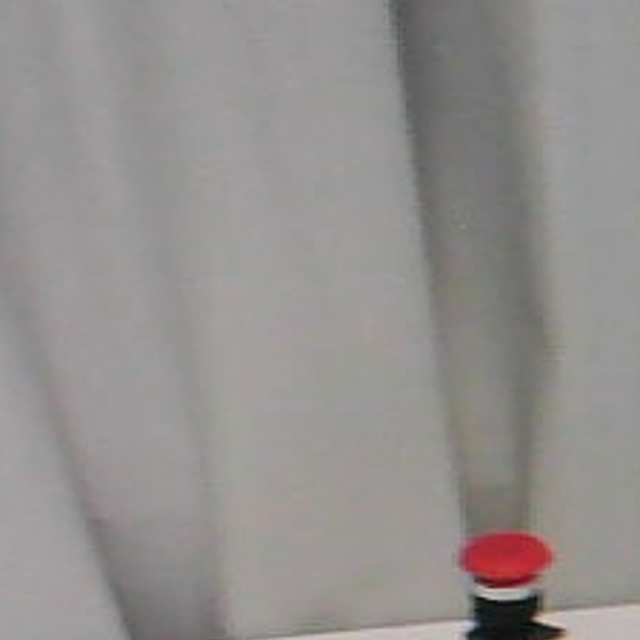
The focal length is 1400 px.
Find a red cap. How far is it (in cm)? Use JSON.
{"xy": [504, 558], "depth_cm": 55.5}
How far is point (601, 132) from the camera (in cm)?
57.7
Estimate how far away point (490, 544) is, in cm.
56.5
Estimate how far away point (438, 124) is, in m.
0.601
